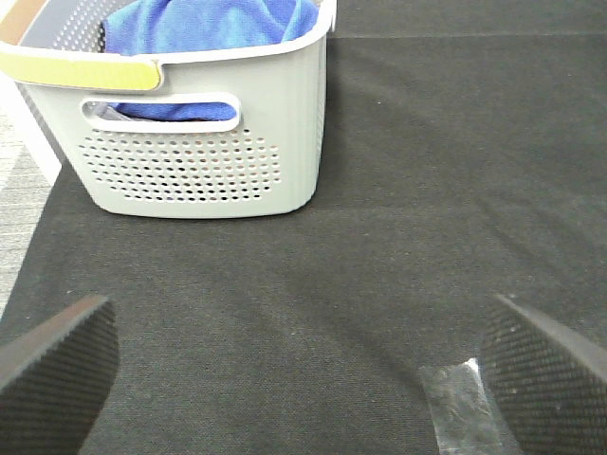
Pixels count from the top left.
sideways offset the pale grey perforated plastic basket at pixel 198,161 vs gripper Left: 8.7 centimetres.
